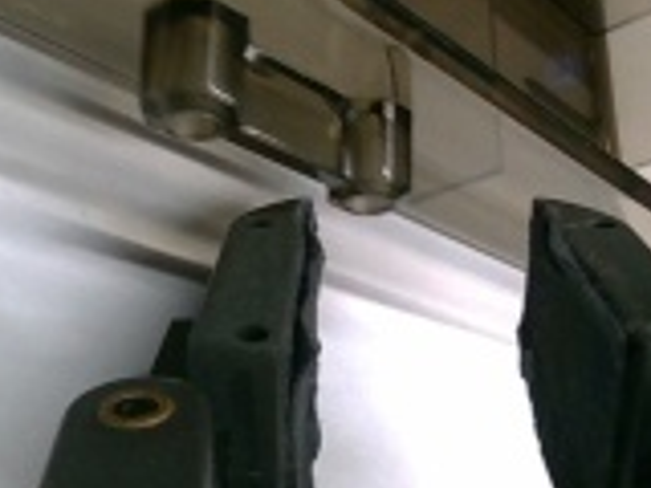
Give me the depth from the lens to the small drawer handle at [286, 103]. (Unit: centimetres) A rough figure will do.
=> 8 cm, roughly.
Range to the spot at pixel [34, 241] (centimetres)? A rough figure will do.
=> The depth is 9 cm.
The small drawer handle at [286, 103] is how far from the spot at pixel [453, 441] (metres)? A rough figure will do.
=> That's roughly 0.07 m.
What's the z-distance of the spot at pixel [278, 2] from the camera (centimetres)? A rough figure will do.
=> Close to 8 cm.
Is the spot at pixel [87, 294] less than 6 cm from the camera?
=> No
